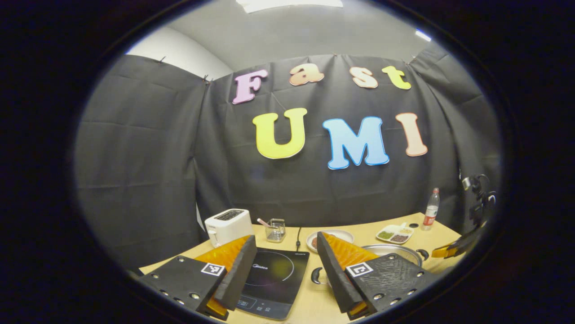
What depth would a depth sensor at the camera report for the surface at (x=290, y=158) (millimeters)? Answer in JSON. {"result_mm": 830}
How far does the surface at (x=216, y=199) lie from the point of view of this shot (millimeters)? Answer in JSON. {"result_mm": 917}
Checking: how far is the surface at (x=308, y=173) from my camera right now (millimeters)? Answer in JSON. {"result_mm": 807}
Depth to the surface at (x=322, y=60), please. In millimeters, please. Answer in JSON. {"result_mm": 838}
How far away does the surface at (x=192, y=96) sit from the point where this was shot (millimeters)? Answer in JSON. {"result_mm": 955}
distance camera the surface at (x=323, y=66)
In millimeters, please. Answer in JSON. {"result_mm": 831}
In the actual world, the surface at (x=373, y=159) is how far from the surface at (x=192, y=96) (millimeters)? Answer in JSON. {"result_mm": 1538}
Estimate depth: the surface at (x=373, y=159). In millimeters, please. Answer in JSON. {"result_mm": 723}
